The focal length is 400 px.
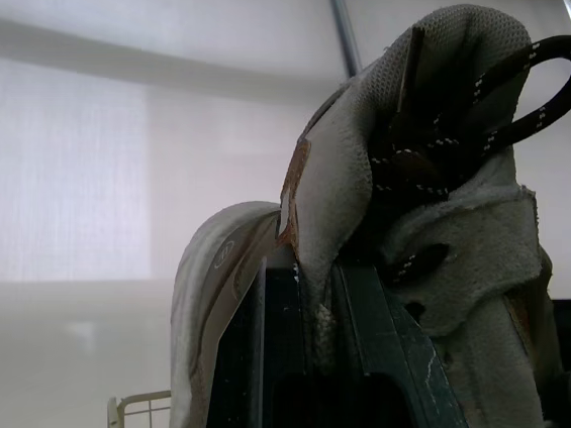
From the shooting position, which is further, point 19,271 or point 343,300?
point 19,271

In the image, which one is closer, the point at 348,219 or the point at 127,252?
the point at 348,219

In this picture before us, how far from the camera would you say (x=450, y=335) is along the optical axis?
88mm

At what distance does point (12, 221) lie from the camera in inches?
26.24

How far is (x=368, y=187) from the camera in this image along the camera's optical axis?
8.1 cm

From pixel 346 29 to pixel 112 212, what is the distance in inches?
30.39

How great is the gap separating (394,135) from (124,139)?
0.790 m

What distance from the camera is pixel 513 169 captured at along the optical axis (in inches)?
3.55

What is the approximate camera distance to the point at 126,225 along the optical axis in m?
0.731

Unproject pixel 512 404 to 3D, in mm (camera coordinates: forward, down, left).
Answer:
(84, 41, -48)

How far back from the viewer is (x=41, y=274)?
0.657 metres

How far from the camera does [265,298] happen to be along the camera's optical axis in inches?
2.75

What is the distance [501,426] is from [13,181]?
80.9 cm

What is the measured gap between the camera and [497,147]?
89 millimetres

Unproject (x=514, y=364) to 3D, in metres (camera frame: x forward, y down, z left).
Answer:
(0.083, 0.032, -0.048)

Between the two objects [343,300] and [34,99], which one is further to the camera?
[34,99]

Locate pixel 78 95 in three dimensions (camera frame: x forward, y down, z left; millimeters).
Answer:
(778, -237, 413)

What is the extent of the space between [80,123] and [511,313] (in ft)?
2.744

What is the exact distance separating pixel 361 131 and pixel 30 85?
86.8 cm

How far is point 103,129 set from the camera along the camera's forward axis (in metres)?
0.775
